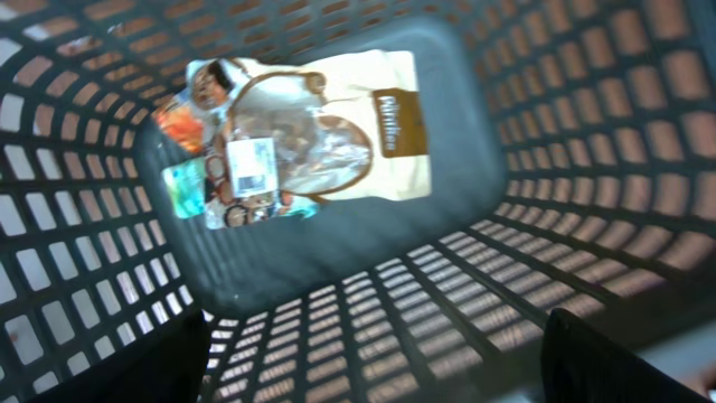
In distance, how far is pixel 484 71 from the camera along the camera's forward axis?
0.366m

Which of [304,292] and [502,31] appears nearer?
[502,31]

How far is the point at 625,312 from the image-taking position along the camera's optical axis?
0.594 feet

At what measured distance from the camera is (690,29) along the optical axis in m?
0.187

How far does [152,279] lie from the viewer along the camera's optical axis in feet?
1.044

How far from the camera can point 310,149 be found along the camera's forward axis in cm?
34.3

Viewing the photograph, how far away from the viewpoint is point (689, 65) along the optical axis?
0.193 m

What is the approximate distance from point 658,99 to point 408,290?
0.690 ft

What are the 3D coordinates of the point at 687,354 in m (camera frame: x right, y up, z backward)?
(0.140, -0.065, -0.153)

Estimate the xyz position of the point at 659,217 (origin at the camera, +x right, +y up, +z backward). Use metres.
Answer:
(0.189, -0.010, -0.226)

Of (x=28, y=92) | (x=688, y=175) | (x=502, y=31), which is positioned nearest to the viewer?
(x=688, y=175)

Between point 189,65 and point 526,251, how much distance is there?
0.314 metres

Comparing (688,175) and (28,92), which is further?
(28,92)

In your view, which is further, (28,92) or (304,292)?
(304,292)

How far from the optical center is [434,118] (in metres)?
0.396

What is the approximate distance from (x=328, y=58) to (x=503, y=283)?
261 mm

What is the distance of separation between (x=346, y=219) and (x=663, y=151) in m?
0.268

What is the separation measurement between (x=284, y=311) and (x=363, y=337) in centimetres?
12.5

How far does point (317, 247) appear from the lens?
38.9 centimetres

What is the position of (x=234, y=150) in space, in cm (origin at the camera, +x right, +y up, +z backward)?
(-11.0, 4.6, -31.9)

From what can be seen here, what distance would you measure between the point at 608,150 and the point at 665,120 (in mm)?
47

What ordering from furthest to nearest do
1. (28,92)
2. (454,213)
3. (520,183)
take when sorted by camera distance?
(454,213) > (520,183) > (28,92)

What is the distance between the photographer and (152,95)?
32.6cm
